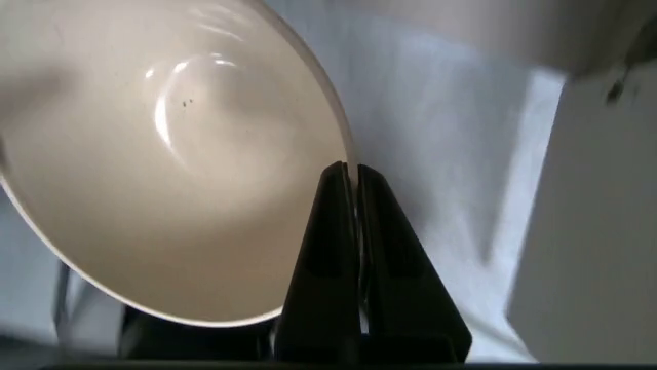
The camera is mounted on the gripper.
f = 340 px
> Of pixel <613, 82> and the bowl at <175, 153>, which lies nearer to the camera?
bowl at <175, 153>
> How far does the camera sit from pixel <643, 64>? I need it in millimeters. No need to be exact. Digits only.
344
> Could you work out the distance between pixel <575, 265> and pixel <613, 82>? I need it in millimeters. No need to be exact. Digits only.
214
